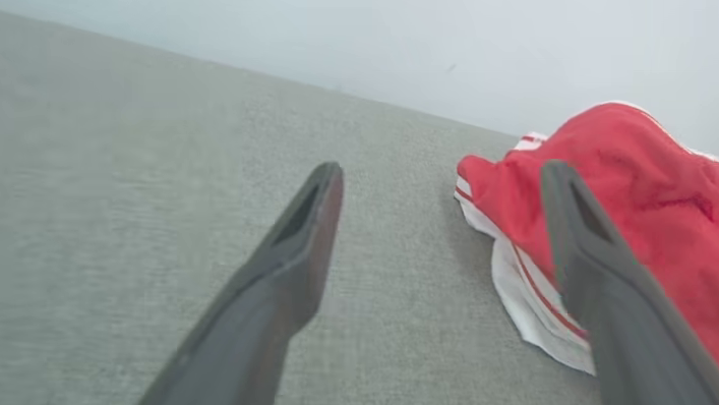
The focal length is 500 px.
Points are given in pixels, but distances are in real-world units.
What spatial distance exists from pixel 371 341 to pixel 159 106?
0.20 meters

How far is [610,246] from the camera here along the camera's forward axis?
3.00 inches

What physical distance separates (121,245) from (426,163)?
0.21m

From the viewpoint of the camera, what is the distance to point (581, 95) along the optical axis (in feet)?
2.08

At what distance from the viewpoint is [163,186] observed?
26.8 centimetres

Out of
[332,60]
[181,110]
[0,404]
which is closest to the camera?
[0,404]

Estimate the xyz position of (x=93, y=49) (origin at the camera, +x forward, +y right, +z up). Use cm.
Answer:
(36.1, -18.1, 10.6)

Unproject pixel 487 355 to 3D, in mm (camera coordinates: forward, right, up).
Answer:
(238, 63, -74)

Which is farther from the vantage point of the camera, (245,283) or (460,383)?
(460,383)

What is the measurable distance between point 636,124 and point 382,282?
16.1 centimetres

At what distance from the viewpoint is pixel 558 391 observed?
0.23 m

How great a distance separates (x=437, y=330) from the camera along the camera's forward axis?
0.789 feet

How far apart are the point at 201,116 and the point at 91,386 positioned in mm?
184

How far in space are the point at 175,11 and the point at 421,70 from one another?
0.912 feet

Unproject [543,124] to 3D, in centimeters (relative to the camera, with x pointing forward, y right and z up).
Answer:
(65.4, 25.7, 10.8)

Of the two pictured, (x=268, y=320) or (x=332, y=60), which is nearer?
(x=268, y=320)

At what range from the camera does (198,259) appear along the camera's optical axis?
237 millimetres

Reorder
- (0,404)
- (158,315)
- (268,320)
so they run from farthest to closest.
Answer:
(158,315) → (0,404) → (268,320)

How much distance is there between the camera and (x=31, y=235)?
22.5cm

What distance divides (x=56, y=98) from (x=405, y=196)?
21.0 cm

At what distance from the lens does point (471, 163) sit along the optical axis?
0.995 feet

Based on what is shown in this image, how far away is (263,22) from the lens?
55.2 centimetres
